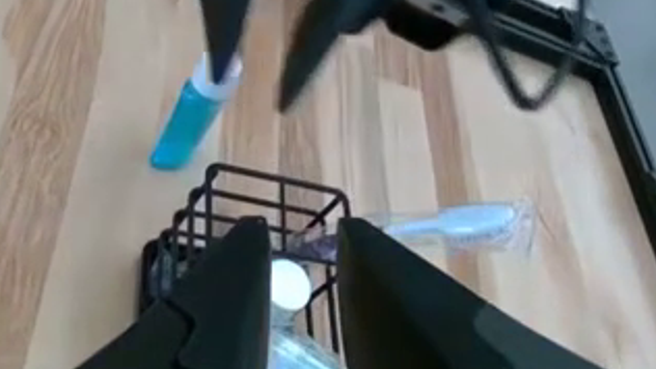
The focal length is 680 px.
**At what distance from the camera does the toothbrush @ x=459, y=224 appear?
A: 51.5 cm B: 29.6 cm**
B

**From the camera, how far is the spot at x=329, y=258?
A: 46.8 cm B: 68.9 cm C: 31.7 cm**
C

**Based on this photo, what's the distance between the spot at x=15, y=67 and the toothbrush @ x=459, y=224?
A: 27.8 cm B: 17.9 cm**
A

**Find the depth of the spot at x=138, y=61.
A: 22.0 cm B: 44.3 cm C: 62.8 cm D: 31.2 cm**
B

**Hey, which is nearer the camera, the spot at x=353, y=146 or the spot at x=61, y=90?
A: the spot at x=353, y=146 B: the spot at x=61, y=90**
B

